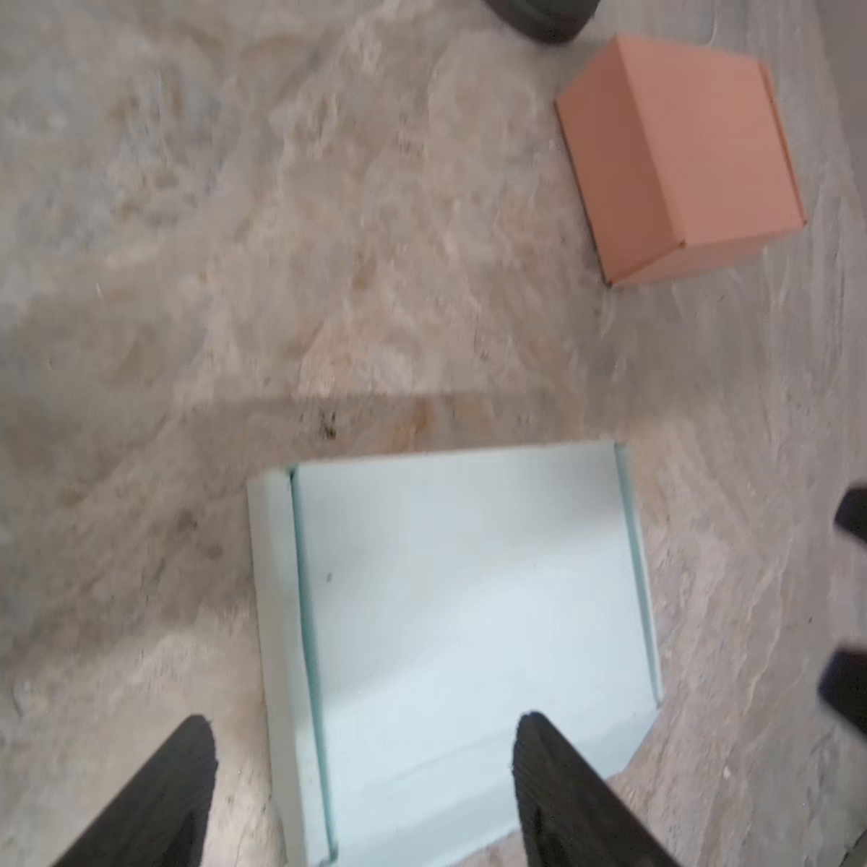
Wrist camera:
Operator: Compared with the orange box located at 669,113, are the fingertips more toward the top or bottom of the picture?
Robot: bottom
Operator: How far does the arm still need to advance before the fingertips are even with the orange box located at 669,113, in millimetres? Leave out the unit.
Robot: 233
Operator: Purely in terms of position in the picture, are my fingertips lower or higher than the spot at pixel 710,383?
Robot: lower
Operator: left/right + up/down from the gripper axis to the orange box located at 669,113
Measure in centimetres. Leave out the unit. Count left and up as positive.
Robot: (-16.0, 12.6)
